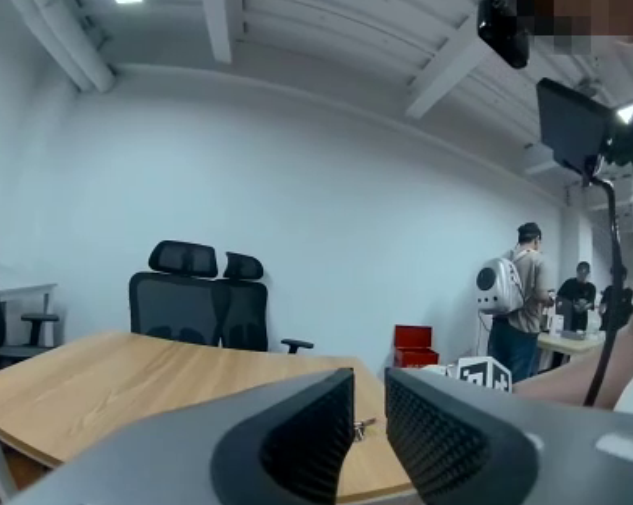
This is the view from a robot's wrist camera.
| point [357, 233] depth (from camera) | 1.50 metres |
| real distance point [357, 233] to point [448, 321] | 0.93 metres |
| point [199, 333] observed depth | 1.01 metres |
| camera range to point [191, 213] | 1.44 metres |
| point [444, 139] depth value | 1.54 metres |
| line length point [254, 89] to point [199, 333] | 1.45 metres |
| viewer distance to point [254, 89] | 1.46 metres |
